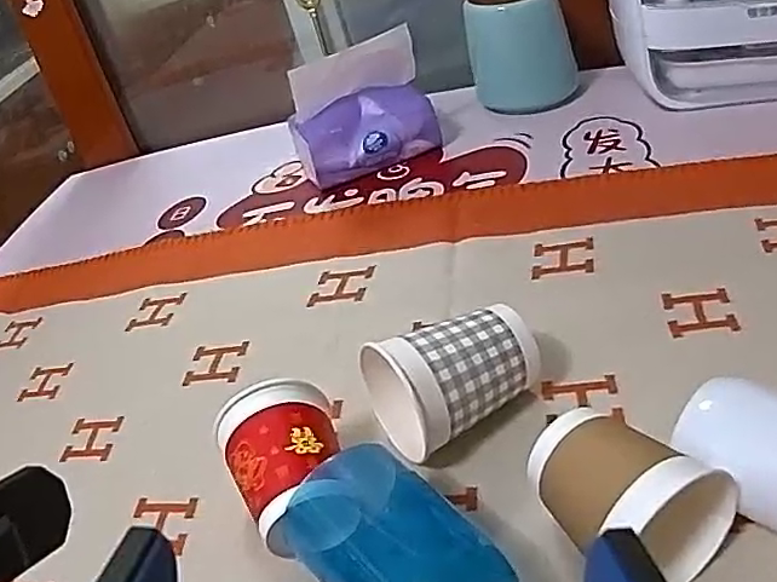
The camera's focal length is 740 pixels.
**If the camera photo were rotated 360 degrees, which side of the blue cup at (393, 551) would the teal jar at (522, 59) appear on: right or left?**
right

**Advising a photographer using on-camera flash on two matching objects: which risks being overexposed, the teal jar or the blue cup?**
the blue cup

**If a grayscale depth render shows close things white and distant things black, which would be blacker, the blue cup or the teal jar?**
the teal jar

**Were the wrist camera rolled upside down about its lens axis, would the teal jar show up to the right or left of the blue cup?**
left

